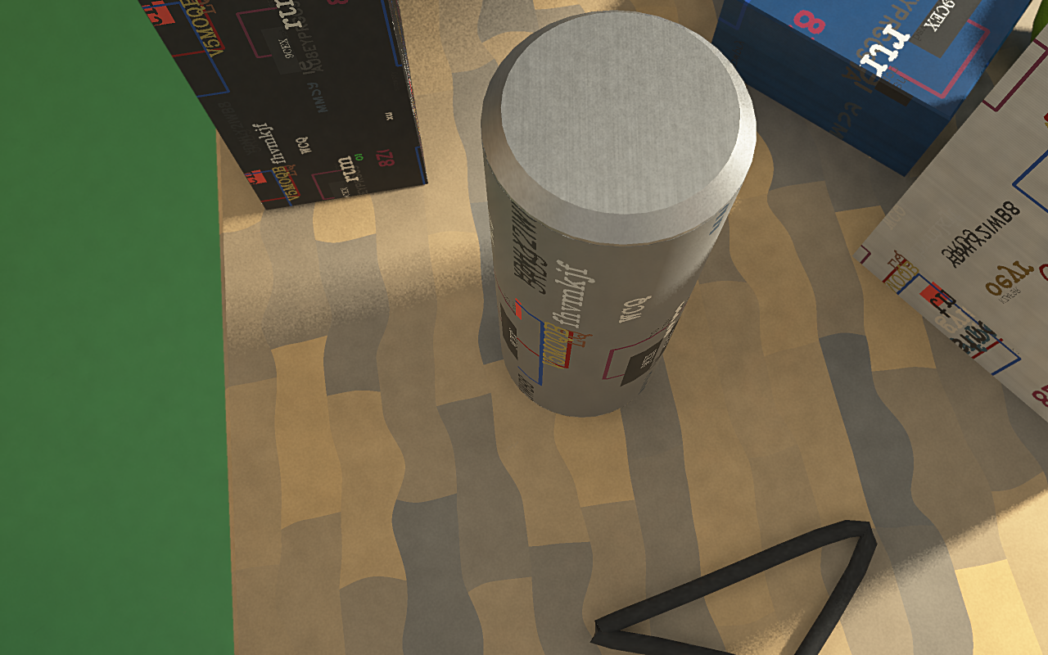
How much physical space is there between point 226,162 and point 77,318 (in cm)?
113.4

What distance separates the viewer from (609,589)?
255 mm

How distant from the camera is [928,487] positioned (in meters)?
0.27

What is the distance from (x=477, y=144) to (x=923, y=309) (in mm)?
167

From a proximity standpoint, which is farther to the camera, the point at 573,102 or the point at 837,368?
the point at 837,368

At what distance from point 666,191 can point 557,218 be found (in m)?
0.02

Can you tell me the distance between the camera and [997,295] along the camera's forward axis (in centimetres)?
25.0

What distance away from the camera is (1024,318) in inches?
9.75

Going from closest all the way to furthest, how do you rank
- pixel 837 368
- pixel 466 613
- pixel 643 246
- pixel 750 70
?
pixel 643 246
pixel 466 613
pixel 837 368
pixel 750 70

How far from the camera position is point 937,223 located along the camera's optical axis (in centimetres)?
24.9

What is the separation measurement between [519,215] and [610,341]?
54 mm

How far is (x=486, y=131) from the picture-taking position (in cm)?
15.9

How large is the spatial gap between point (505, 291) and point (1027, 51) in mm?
132

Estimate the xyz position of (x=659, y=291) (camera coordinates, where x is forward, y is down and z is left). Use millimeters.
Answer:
(178, -8, -29)

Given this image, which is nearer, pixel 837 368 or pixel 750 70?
pixel 837 368

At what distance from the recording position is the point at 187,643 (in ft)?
3.67

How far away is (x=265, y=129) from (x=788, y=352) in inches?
7.25

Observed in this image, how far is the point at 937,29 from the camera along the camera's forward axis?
282 millimetres

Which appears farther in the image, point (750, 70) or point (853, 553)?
point (750, 70)

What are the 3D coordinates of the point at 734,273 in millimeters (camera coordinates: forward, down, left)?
(291, -19, -74)

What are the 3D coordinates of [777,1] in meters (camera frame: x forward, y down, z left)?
(0.287, -0.112, -0.087)

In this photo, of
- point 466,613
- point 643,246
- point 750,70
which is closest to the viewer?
point 643,246

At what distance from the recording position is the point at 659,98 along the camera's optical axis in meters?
0.16
